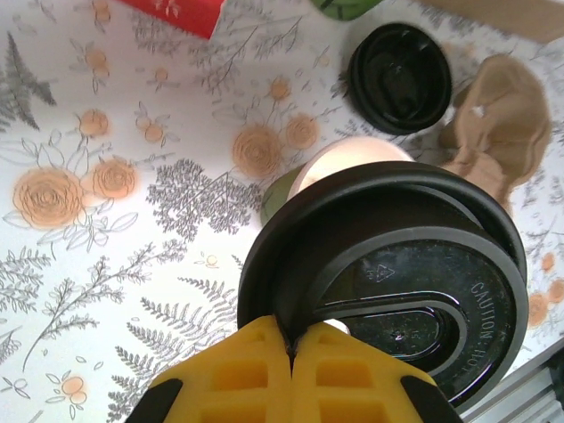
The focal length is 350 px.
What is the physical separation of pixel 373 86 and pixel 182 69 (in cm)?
15.5

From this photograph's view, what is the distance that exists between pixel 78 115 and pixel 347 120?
0.679 ft

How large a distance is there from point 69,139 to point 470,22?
378 millimetres

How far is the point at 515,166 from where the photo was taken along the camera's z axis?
32.1 cm

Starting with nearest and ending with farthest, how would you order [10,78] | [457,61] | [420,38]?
[10,78]
[420,38]
[457,61]

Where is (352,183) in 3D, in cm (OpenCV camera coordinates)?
(1.8, -0.7, 8.6)

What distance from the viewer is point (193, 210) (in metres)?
0.261

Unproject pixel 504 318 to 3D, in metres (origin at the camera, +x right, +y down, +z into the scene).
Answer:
(0.065, 0.031, 0.099)

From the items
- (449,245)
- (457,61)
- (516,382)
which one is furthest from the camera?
(516,382)

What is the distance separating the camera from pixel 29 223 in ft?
0.745

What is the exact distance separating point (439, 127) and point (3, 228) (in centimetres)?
36.3

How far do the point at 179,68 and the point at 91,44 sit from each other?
5.9 cm

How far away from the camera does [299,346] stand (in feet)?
0.252

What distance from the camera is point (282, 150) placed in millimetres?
283

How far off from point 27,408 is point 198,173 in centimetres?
19.4

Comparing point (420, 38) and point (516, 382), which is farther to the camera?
point (516, 382)

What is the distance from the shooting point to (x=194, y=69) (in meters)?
0.259

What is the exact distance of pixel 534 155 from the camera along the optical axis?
0.316 meters

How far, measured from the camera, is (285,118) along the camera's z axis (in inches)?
11.14

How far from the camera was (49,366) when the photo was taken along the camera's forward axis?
233mm

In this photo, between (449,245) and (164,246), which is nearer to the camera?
(449,245)

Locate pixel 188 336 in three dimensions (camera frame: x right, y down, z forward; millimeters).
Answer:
(-71, 95, 263)

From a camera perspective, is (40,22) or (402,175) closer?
(402,175)
